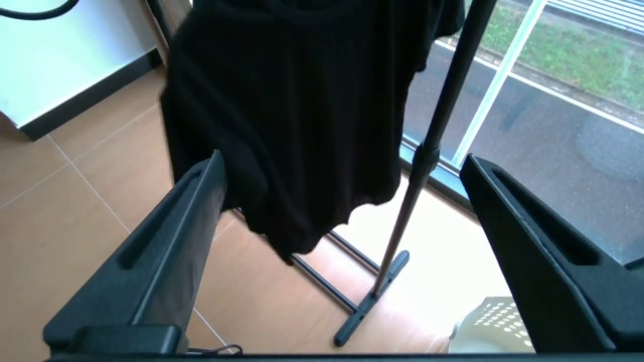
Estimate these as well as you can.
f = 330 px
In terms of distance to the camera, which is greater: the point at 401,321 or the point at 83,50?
the point at 83,50
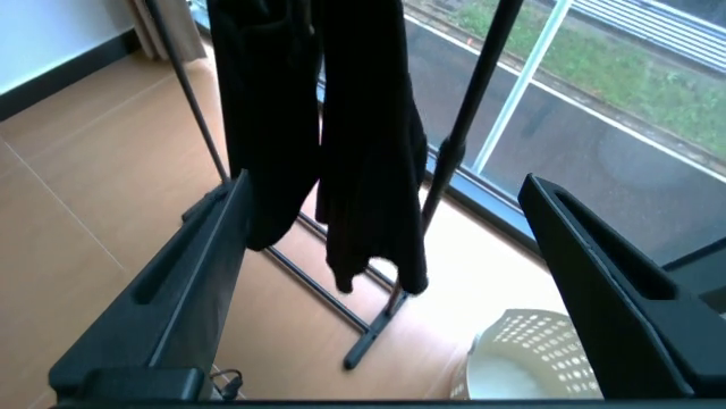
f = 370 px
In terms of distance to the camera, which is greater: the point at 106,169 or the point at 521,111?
the point at 106,169
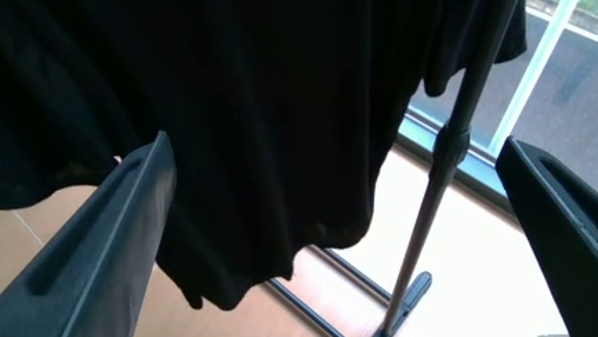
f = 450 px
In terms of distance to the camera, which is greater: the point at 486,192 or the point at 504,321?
the point at 486,192
